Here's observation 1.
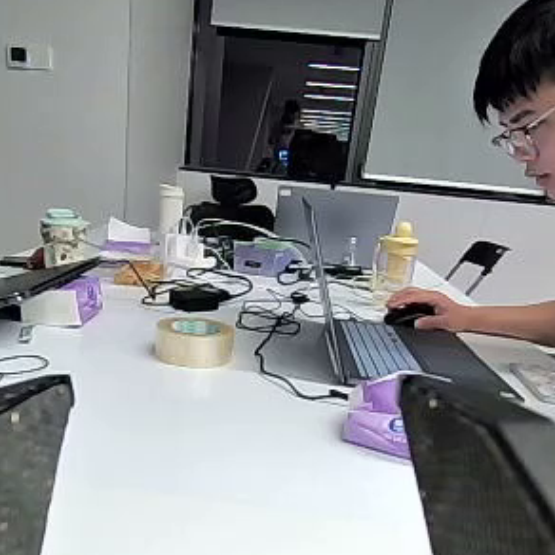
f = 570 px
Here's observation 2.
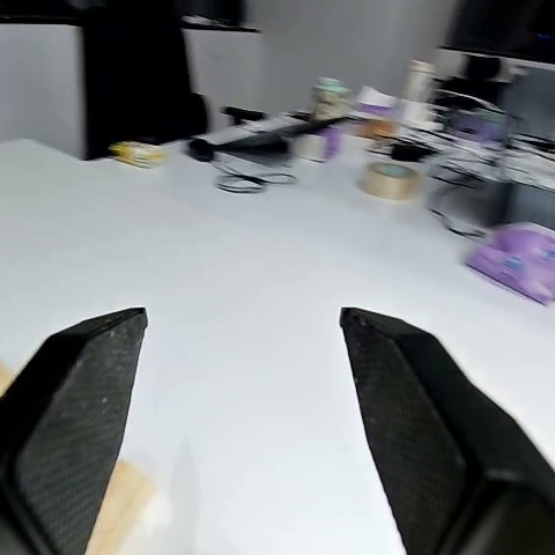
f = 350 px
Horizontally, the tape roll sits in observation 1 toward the left.
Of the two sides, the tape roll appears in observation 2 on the right.
